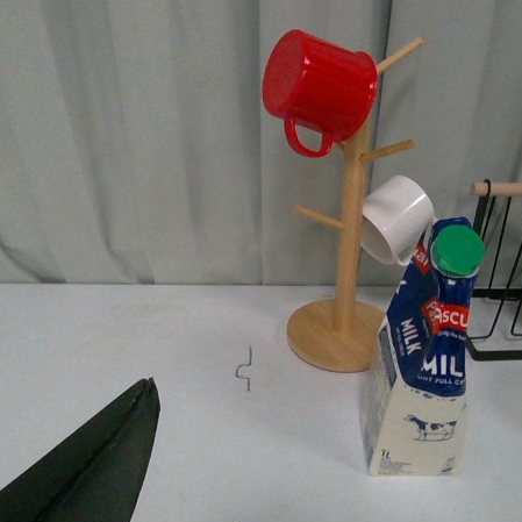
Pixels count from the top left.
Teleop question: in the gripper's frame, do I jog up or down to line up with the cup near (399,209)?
Down.

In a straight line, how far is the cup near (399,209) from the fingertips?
Approx. 38.1 cm.

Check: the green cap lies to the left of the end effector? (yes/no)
No.

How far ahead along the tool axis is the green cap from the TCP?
Approx. 18.0 cm.

